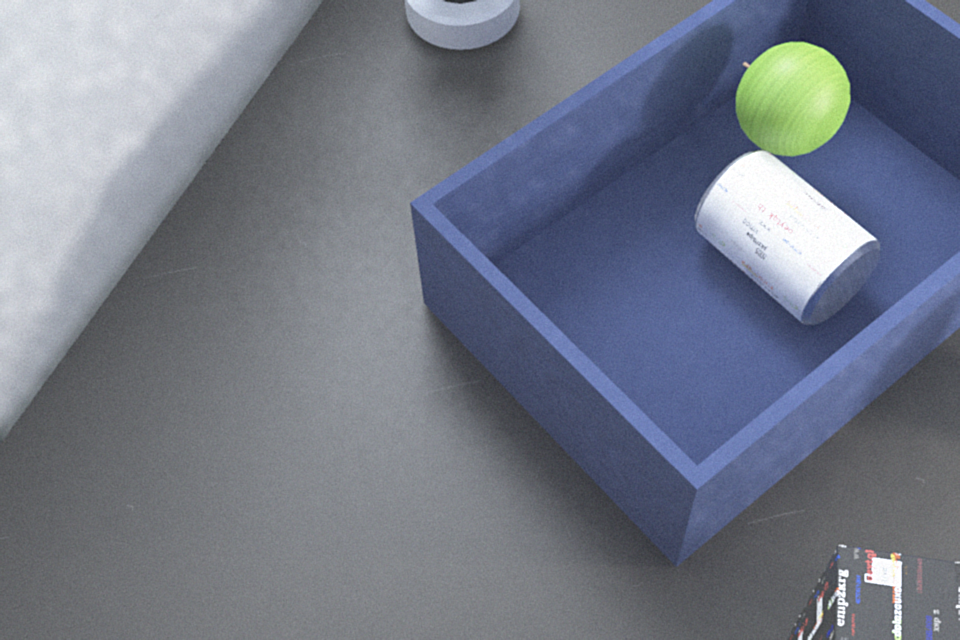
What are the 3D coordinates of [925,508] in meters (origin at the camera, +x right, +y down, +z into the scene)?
(0.287, 0.121, 0.823)

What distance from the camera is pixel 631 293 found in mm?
913

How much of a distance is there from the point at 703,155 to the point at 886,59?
0.149 m

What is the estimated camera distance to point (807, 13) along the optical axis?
3.225 feet

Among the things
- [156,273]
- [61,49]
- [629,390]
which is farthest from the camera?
[156,273]

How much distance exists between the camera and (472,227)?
870 millimetres

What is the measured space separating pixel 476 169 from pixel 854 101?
34.8 centimetres

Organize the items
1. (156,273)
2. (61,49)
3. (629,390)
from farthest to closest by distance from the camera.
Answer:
(156,273) → (629,390) → (61,49)

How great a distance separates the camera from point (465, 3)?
3.359 ft

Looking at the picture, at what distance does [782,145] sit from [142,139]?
450 millimetres

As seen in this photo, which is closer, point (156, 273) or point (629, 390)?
point (629, 390)

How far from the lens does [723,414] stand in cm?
86.0

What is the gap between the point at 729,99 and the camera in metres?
1.002

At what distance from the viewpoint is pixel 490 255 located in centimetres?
91.4

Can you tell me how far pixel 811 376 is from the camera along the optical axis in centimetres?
74.0

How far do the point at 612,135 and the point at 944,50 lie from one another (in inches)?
9.31

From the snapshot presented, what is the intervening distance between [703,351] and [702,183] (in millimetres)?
146

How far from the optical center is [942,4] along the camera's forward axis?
1.052m

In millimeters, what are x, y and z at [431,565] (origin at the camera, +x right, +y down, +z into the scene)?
(-31, 156, 815)

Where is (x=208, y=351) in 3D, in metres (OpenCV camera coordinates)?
(-0.192, 0.022, 0.904)

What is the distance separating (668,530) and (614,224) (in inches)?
10.17

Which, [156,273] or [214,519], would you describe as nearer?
[214,519]
